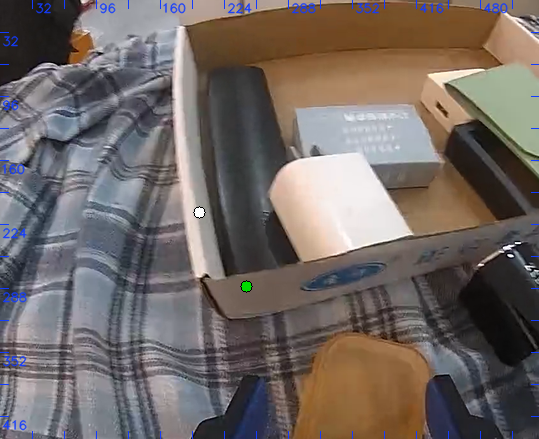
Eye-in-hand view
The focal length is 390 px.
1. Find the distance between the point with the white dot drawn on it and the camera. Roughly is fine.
0.14m
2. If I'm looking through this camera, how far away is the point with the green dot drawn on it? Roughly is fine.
0.13m
